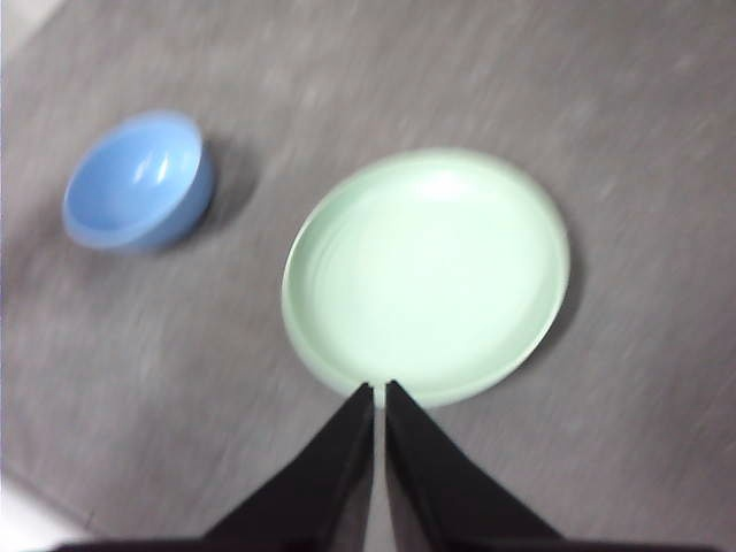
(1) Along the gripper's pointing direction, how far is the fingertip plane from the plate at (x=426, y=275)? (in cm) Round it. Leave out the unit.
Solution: 25
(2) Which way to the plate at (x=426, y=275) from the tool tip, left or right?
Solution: right
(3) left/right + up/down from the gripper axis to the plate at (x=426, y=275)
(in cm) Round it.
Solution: 4 right / 7 down
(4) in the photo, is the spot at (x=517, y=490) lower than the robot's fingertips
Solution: yes
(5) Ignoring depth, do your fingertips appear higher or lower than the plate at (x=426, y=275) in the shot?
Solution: lower
